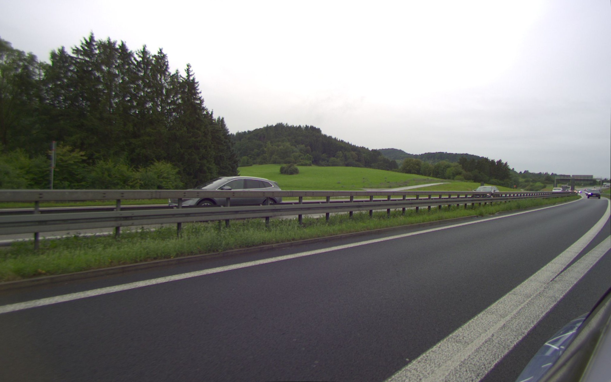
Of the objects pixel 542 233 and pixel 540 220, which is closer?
pixel 542 233

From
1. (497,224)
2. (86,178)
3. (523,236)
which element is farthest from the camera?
(86,178)

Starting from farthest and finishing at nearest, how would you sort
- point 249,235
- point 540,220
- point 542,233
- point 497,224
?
1. point 540,220
2. point 497,224
3. point 542,233
4. point 249,235

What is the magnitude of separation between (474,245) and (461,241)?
64 cm

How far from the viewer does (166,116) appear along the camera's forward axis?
150ft

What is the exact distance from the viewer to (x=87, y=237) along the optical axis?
22.3ft

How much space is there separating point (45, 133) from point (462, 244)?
5043 centimetres

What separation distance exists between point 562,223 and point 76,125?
2012 inches

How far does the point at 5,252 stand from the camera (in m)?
5.58

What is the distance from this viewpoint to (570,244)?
878 cm

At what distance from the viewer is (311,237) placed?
8896 millimetres

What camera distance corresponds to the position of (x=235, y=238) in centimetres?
773

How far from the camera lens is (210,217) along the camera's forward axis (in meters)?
7.78

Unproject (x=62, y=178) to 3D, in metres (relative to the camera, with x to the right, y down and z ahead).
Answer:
(-21.71, -0.79, 28.71)

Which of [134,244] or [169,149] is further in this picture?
[169,149]

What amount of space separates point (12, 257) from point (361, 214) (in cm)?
1012

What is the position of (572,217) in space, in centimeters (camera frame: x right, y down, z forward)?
(1463, 156, 1703)

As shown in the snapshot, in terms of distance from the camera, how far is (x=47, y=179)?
28015 mm

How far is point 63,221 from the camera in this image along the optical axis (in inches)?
232

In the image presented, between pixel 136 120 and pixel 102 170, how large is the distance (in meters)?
13.1

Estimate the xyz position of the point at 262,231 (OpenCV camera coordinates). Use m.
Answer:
(-1.04, 1.14, 8.39)

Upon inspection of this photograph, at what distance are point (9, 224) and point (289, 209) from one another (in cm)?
625

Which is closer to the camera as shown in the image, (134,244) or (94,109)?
(134,244)
